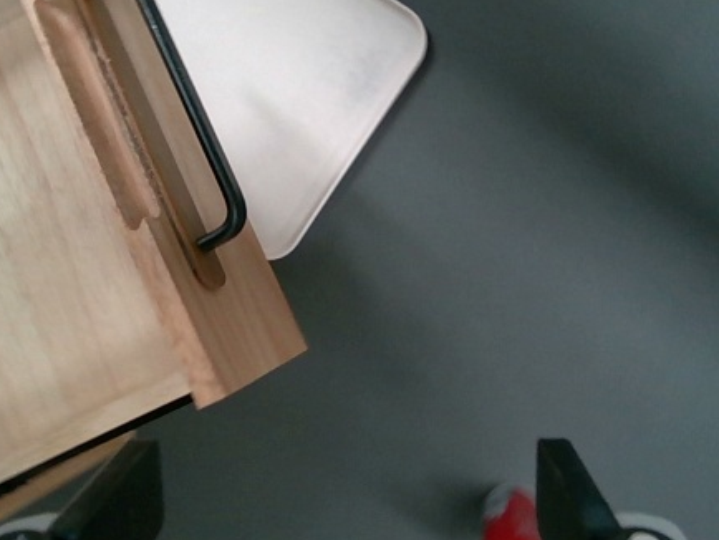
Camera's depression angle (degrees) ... 77
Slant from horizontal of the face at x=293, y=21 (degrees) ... 0
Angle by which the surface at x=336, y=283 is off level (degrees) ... 0
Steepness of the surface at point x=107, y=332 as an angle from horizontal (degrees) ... 2
